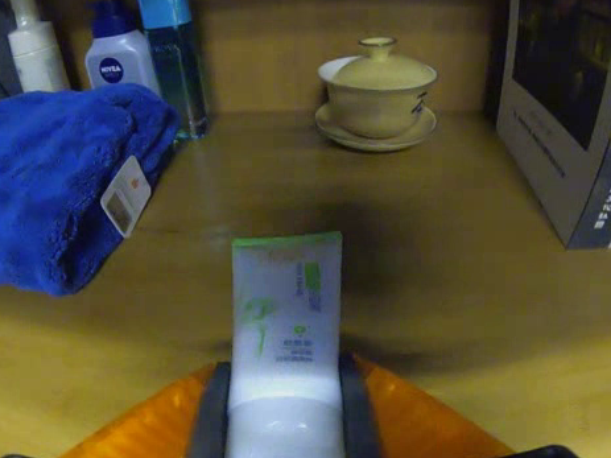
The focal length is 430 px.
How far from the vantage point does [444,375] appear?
178 mm

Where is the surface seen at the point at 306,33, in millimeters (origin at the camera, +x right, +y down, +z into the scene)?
(3, -210, 370)

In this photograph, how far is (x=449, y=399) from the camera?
0.168 meters

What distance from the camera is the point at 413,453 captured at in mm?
84

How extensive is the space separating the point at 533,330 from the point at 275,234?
167mm

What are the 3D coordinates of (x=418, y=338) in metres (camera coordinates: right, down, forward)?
(0.055, 0.061, 0.197)

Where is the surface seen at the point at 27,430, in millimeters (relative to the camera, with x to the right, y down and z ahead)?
(-128, 114, 152)

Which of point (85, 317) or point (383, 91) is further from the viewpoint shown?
point (383, 91)

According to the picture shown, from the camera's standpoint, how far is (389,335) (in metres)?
0.201

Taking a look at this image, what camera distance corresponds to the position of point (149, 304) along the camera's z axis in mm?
223

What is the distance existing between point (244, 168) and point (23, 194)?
0.574 feet

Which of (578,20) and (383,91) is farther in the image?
(383,91)

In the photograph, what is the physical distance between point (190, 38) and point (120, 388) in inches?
12.53

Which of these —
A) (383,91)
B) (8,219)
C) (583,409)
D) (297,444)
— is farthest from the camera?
(383,91)

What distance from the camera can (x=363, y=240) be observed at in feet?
0.857

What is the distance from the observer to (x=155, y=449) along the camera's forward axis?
8.8cm

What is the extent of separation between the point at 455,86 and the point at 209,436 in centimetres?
41.0

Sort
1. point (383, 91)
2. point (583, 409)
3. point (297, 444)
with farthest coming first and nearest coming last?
1. point (383, 91)
2. point (583, 409)
3. point (297, 444)

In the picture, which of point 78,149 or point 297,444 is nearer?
point 297,444

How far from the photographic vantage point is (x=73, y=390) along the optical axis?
0.573 ft

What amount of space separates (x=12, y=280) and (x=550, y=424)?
0.285 m

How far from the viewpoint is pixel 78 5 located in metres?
0.351

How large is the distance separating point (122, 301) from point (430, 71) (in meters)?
0.289
